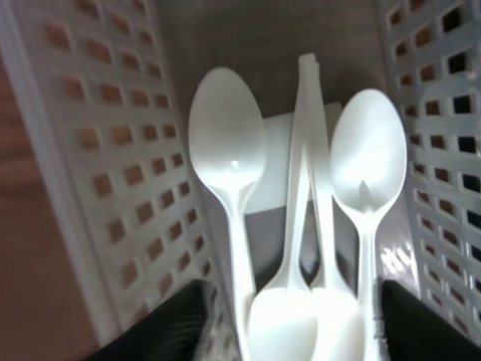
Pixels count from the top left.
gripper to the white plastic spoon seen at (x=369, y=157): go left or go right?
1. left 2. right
2
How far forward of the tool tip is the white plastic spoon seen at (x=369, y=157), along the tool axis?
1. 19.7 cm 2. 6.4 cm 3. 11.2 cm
2
